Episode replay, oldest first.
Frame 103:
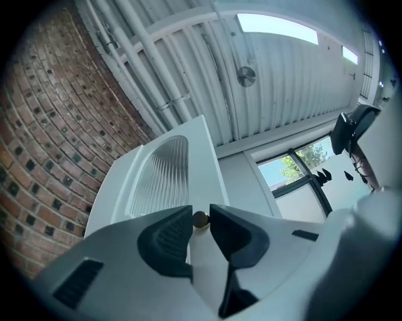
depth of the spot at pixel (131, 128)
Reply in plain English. Its depth is about 75.4 cm.
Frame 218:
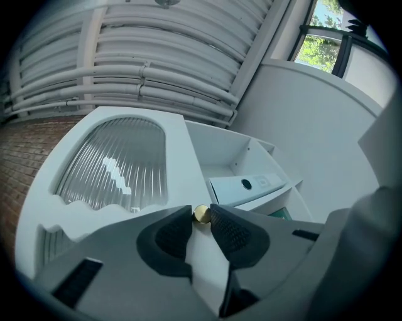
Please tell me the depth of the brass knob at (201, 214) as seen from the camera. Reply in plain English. 10.4 cm from the camera.
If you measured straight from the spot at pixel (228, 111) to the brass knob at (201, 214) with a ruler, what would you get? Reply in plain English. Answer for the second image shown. They're about 118.2 cm apart.
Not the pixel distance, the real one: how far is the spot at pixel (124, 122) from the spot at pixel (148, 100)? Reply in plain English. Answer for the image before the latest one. About 36.5 cm.
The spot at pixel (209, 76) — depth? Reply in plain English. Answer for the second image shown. It's roughly 104.0 cm from the lens.
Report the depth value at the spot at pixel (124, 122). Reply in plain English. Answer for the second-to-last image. Depth: 67.5 cm.
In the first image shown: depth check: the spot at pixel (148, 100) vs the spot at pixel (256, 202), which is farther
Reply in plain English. My answer is the spot at pixel (256, 202).
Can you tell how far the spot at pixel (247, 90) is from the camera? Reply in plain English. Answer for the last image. Around 105.8 cm.
